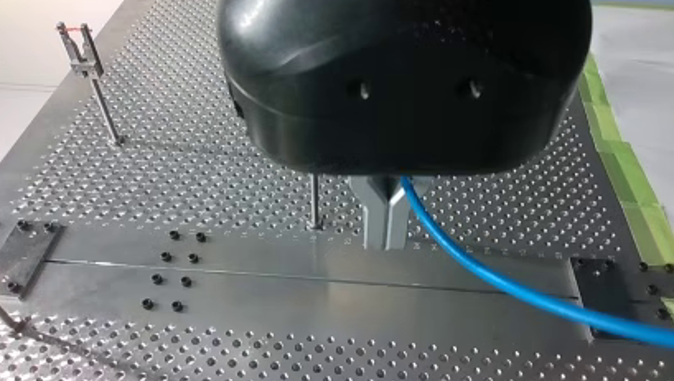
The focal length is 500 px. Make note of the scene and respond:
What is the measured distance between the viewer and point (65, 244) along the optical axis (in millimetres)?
563

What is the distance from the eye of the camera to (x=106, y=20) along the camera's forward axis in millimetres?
1035

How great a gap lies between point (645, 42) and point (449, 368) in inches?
30.08

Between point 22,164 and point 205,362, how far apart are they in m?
0.386

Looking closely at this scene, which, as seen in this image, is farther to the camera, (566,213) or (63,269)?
(566,213)

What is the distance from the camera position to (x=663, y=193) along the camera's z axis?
0.640 meters

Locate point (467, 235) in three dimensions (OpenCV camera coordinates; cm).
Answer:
(15.3, 5.2, 58.4)

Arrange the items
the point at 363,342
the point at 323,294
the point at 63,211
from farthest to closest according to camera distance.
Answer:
the point at 63,211, the point at 323,294, the point at 363,342

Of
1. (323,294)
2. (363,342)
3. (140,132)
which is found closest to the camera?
(363,342)

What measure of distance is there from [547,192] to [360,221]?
0.247 meters

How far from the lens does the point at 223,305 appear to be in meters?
0.513

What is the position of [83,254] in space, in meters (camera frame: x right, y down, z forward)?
(-0.278, 0.071, 0.555)

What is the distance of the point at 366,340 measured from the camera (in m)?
0.488

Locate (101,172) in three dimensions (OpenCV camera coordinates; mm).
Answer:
(-299, -23, 645)

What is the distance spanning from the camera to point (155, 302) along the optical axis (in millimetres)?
515

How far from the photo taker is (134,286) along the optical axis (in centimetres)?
52.8

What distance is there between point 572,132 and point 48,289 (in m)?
0.692

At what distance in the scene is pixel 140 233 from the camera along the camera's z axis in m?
0.577

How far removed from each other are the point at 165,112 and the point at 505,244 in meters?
0.500

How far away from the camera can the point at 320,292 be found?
52.5cm

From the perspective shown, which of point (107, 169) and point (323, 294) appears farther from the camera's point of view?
point (107, 169)

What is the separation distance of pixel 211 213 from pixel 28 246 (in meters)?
0.197

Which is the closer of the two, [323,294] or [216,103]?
[323,294]
